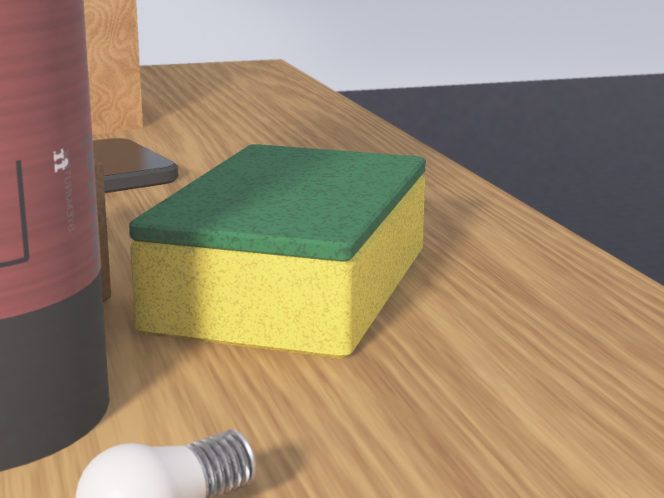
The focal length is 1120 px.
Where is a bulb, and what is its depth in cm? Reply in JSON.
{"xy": [171, 470], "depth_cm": 24.2}
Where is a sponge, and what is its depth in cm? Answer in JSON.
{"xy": [279, 249], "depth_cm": 33.4}
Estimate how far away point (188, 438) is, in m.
0.29
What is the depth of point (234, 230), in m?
0.34
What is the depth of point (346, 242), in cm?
32.9
